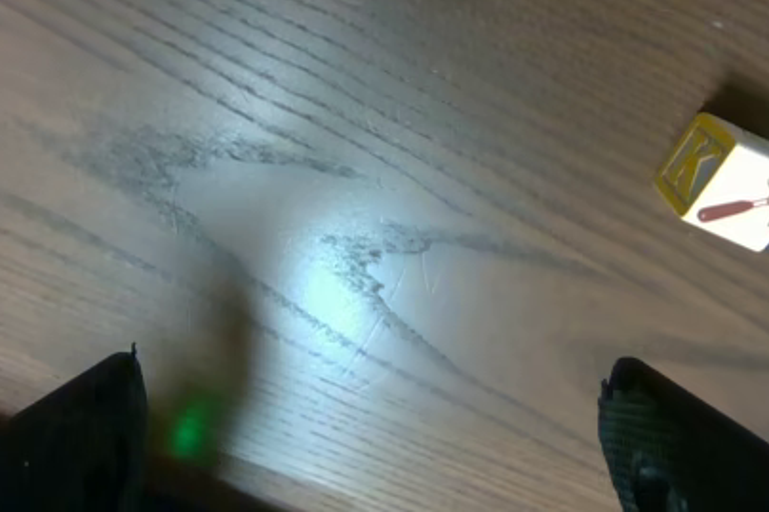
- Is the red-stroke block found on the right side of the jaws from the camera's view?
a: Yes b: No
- a
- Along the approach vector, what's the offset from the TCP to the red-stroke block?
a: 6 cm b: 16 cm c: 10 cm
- c
